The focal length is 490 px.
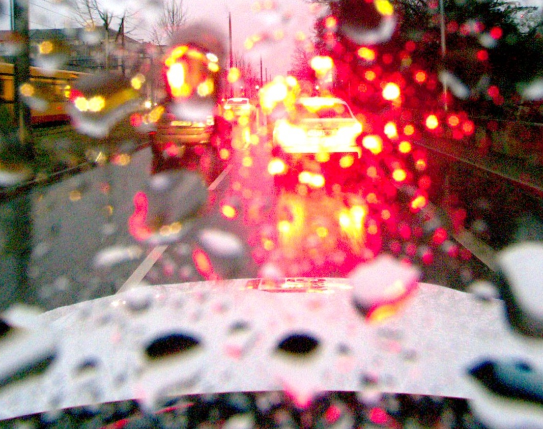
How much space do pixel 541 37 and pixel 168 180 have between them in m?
9.22

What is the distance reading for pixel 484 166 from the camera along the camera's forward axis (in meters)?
9.49

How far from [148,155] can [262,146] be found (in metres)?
3.75

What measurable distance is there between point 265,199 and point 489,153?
5656 millimetres

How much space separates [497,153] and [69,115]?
2300 centimetres

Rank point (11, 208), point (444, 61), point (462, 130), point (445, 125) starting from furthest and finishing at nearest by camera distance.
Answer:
point (444, 61), point (445, 125), point (462, 130), point (11, 208)

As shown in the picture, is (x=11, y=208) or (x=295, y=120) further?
(x=295, y=120)

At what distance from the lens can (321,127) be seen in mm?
9211

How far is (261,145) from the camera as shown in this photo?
928 centimetres

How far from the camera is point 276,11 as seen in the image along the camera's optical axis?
62.4m

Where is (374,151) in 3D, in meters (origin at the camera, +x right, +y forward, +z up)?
(1.95, 9.24, 1.17)

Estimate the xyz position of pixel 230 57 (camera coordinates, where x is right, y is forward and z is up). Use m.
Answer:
(-3.78, 43.83, 14.17)

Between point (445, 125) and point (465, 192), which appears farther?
point (445, 125)

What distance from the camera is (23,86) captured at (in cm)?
1048

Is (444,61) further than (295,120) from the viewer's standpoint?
Yes

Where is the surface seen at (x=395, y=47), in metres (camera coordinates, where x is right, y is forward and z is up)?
(7.58, 28.56, 9.87)

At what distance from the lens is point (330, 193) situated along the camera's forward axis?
368 inches

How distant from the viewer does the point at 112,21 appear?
593 inches

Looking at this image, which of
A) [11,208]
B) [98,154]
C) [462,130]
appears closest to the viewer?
[11,208]

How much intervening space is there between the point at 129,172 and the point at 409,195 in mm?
6705

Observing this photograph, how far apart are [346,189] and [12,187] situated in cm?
568

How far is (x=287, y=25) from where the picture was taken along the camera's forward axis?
6304 centimetres

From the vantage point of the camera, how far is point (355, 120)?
362 inches
